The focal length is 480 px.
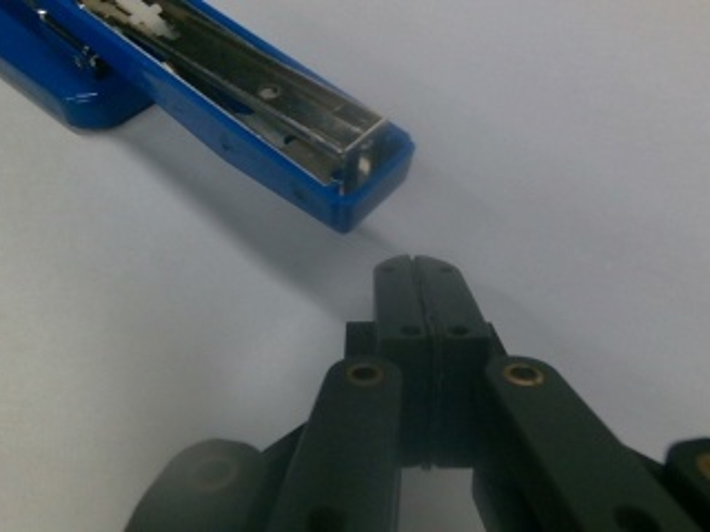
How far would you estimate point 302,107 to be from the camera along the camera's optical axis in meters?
0.10

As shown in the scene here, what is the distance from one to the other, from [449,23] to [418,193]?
0.08m

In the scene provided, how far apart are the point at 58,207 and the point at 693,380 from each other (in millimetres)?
165

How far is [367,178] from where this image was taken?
0.314 ft

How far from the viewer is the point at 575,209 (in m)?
0.14

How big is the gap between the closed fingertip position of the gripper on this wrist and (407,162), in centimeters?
3.0

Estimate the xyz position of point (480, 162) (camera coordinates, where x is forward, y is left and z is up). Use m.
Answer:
(0.144, -0.038, 0.031)

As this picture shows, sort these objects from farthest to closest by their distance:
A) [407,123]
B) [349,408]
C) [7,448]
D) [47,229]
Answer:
[407,123]
[47,229]
[7,448]
[349,408]

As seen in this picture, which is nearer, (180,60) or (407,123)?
(180,60)

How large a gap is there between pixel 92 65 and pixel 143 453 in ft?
0.33

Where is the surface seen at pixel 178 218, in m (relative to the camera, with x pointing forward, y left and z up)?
(0.126, 0.046, 0.012)

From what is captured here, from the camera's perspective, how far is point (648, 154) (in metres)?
0.15

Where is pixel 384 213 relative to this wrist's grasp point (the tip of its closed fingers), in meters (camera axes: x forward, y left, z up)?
(0.020, 0.004, 0.021)

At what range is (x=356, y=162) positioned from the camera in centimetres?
9.4

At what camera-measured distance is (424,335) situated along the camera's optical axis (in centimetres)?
7.5

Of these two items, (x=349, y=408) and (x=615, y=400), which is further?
(x=615, y=400)

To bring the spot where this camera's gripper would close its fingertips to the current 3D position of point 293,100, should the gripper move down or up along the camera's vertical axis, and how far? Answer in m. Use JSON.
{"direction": "up", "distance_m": 0.041}

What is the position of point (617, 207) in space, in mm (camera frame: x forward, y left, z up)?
(140, -78, 17)

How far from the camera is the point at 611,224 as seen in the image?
5.39 inches

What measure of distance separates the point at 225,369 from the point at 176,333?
0.047ft

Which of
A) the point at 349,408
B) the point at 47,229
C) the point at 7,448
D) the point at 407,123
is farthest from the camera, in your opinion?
the point at 407,123

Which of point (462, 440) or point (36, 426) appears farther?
point (36, 426)

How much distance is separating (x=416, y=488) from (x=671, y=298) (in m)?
0.09

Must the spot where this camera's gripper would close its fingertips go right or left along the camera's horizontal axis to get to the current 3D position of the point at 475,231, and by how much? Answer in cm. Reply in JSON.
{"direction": "right", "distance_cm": 2.1}

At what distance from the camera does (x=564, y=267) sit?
5.06 inches

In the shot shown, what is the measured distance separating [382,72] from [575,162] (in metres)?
0.07

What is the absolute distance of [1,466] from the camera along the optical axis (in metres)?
0.10
